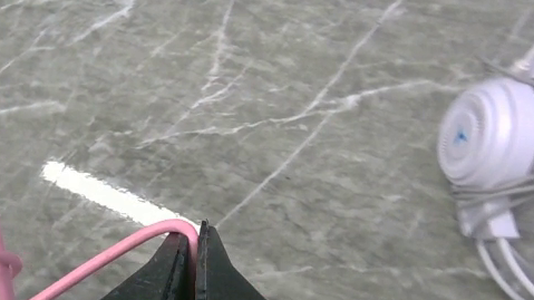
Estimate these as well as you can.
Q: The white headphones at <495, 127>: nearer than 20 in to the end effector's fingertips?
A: Yes.
